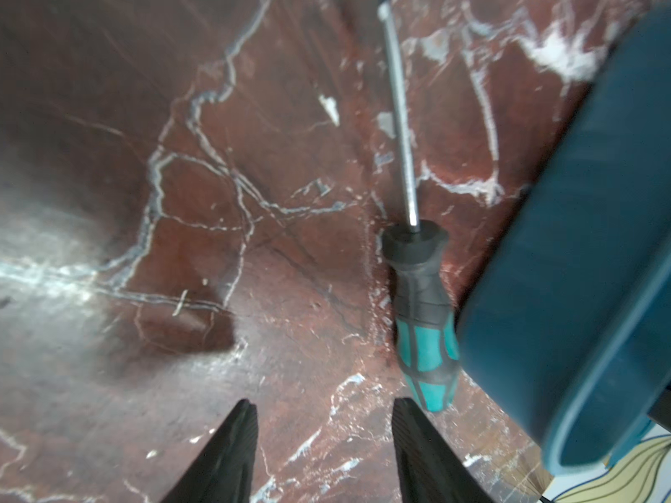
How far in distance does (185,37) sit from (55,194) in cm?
5.0

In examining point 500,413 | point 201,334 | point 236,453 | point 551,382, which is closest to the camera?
point 236,453

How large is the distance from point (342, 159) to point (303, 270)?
42mm

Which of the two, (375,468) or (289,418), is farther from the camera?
(375,468)

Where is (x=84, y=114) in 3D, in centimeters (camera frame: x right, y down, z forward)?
(-6.2, -3.1, 6.6)

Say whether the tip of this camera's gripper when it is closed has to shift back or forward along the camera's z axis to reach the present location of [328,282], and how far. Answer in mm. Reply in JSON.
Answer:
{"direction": "forward", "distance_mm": 24}

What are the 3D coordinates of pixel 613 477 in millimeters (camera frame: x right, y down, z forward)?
(464, 354, 492)

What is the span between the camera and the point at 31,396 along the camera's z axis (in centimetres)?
8.0

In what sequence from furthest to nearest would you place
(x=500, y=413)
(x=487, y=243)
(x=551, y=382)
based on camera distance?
(x=500, y=413) → (x=487, y=243) → (x=551, y=382)

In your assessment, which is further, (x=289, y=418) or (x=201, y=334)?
(x=289, y=418)

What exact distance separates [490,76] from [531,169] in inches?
2.52

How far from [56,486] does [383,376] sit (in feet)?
0.456

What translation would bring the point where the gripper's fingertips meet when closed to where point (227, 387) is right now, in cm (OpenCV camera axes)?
(-4.0, 0.1, 1.6)

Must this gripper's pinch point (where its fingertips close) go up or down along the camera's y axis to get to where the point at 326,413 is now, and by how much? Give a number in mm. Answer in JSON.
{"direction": "down", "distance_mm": 28}

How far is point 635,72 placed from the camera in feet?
0.470

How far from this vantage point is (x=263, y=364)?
0.117 m

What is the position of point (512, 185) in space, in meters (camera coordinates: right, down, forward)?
(0.097, -0.034, 0.159)

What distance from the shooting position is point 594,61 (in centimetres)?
15.7

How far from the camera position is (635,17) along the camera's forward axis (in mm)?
162

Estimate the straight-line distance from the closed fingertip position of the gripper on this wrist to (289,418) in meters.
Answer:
0.050

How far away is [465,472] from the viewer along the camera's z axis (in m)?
0.065

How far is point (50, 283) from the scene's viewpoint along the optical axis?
7.3 centimetres

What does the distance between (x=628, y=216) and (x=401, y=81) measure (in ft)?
0.361

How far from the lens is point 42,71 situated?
61 millimetres

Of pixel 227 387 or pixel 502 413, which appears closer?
pixel 227 387

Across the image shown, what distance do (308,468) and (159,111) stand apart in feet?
0.560

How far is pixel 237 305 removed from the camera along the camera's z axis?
0.102 metres
